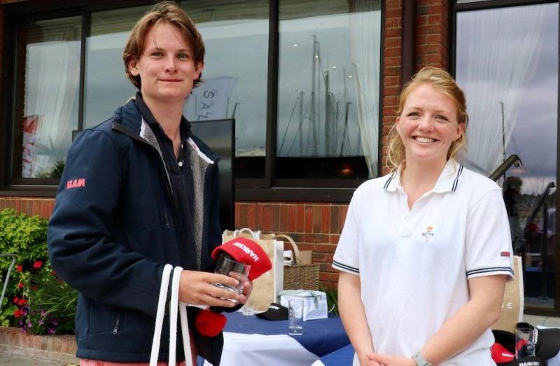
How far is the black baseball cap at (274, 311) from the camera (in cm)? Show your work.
Endpoints: (255, 314), (288, 314)
Physical size ≈ 17.5 cm
Size in the image = 288 − 255 = 33 px
Focal length ≈ 640 px
Distance from the camera = focal length × physical size ÷ size in the image = 640 × 17.5 ÷ 33 = 339.4 cm
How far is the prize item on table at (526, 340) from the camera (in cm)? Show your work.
Endpoints: (526, 322), (526, 357)
Physical size ≈ 15.4 cm
Size in the image = 357 − 322 = 35 px
Distance from the camera = focal length × physical size ÷ size in the image = 640 × 15.4 ÷ 35 = 281.6 cm
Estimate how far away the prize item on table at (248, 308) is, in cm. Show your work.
Endpoints: (245, 302), (253, 315)
Physical size ≈ 8.5 cm
Size in the image = √((253 − 245)² + (315 − 302)²) = 15 px
Distance from the camera = focal length × physical size ÷ size in the image = 640 × 8.5 ÷ 15 = 362.7 cm
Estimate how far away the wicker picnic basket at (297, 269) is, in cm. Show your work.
Endpoints: (287, 234), (295, 289)
Physical size ≈ 36.0 cm
Size in the image = √((295 − 287)² + (289 − 234)²) = 56 px
Distance from the camera = focal length × physical size ÷ size in the image = 640 × 36.0 ÷ 56 = 411.4 cm
